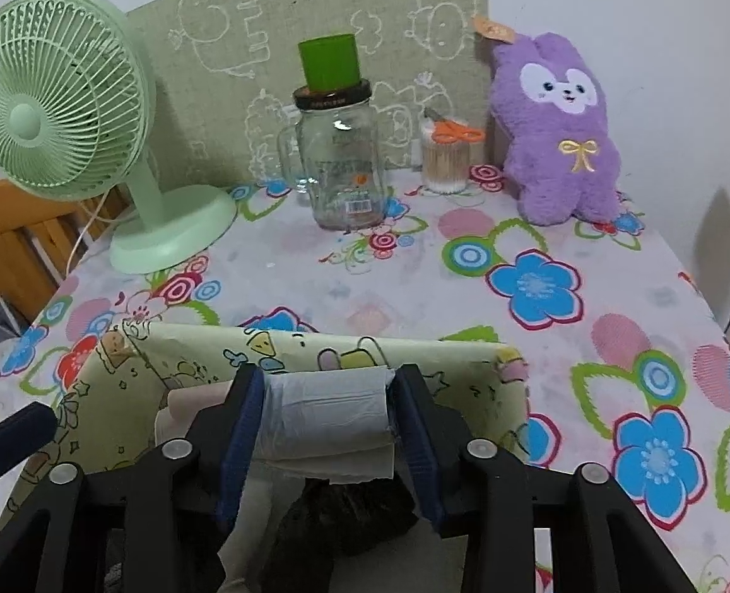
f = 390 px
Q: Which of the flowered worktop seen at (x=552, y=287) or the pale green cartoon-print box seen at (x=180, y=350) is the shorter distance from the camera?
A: the pale green cartoon-print box
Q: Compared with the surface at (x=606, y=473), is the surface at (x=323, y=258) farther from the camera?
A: yes
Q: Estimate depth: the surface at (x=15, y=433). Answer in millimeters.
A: approximately 98 millimeters
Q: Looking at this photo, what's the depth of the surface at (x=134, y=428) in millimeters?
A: approximately 175 millimeters
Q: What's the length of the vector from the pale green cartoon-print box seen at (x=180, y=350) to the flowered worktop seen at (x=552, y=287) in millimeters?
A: approximately 277 millimeters
